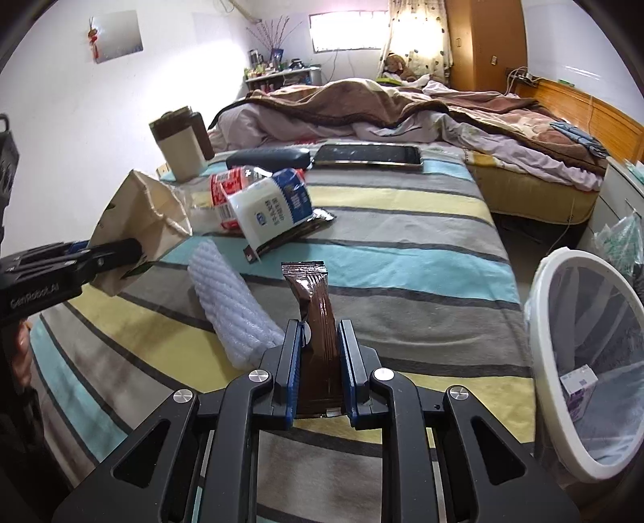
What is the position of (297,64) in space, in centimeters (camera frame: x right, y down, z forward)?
(-18.3, -206.4, 190.7)

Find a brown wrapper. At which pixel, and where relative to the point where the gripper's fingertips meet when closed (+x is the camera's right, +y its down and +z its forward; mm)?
(316, 322), offset (-1, -10, -14)

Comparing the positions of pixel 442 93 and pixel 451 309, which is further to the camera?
pixel 442 93

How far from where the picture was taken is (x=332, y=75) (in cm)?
211.9

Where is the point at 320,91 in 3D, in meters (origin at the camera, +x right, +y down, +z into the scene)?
(0.018, -0.636, 0.736)

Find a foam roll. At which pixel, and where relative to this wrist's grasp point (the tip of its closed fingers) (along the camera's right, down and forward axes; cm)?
(232,298), offset (-5.2, -1.7, 1.6)

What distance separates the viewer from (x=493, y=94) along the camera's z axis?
100.3cm

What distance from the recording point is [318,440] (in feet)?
0.35

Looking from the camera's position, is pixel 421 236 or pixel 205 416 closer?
pixel 205 416

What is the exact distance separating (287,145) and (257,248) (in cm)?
68.7

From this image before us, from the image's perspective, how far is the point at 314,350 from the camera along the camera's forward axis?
109 mm

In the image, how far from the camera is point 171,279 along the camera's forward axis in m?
0.21

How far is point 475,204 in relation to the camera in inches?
8.95

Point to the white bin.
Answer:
(541, 322)

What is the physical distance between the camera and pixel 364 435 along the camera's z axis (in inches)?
4.15

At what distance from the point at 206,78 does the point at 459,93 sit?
6.303 feet

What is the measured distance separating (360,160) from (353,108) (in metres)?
0.58

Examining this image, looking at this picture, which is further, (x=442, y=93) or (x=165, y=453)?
(x=442, y=93)

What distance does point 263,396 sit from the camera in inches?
2.80

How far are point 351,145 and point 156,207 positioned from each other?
1.041ft

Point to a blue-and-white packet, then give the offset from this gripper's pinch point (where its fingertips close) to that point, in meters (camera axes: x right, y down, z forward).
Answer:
(274, 209), offset (-0.033, -0.080, 0.055)
